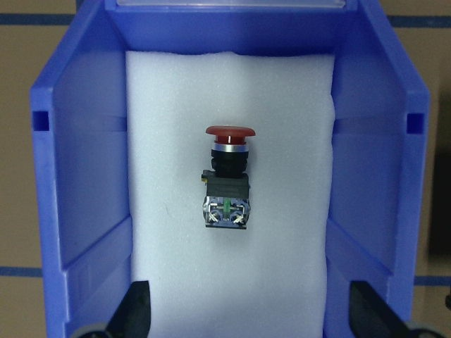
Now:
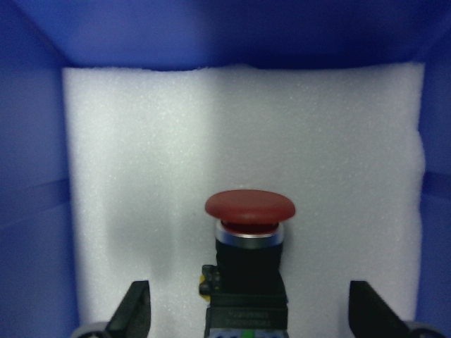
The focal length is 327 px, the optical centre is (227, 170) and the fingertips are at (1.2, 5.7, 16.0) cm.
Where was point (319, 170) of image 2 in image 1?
[273, 117]
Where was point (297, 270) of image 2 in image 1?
[258, 176]
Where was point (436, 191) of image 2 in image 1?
[341, 130]
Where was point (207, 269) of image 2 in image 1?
[205, 171]
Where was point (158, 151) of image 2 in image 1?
[180, 102]
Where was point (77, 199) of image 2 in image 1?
[131, 129]
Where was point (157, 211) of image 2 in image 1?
[178, 138]
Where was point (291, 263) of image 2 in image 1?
[255, 172]
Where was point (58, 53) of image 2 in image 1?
[124, 42]
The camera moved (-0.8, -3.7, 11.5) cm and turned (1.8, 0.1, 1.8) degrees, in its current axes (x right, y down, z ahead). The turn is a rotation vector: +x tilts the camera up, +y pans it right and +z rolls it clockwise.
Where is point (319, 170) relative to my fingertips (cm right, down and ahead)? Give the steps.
Match in image 1: (273, 117)
Lens distortion: small
Corrected for the turn = (273, 117) rotated by (-1.8, -0.1, -1.8) degrees = (271, 126)
Disparity in x = 271 − 319 = -48 px
Pixels from centre = 271 − 227 = 44 px
Depth = (focal length × move right − pixels from centre × move ahead) ÷ disparity = (327 × (-0.8) − 44 × 11.5) ÷ (-48) = (-261.6 − 506) ÷ (-48) = -767.6 ÷ (-48) = 16.0 cm
Right of the camera = (x − centre x) × depth ÷ focal length = (319 − 227) × 16.0 ÷ 327 = 4.5 cm
Down from the camera = (y − centre y) × depth ÷ focal length = (170 − 170) × 16.0 ÷ 327 = 0.0 cm
From the fingertips = (right, down, depth) − fingertips = (4.5, 0.0, 16.0) − (1.2, 5.7, 16.0) = (3.3, -5.7, 0.0) cm
If I closed now, would that point be between the fingertips? no
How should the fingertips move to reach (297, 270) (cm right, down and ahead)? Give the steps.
Match in image 1: (258, 176)
Lens distortion: small
Corrected for the turn = (258, 176) rotated by (-1.8, -0.1, -1.8) degrees = (258, 185)
Disparity in y = 185 − 270 = -85 px
Pixels from centre = 185 − 170 = 15 px
Depth = (focal length × move down − pixels from centre × move ahead) ÷ disparity = (327 × (-3.7) − 15 × 11.5) ÷ (-85) = (-1209.9 − 172.5) ÷ (-85) = -1382.4 ÷ (-85) = 16.3 cm
Right of the camera = (x − centre x) × depth ÷ focal length = (297 − 227) × 16.3 ÷ 327 = 3.5 cm
Down from the camera = (y − centre y) × depth ÷ focal length = (270 − 170) × 16.3 ÷ 327 = 5.0 cm
From the fingertips = (right, down, depth) − fingertips = (3.5, 5.0, 16.3) − (1.2, 5.7, 16.0) = (2.3, -0.7, 0.3) cm
If I closed now, would that point be between the fingertips? maybe
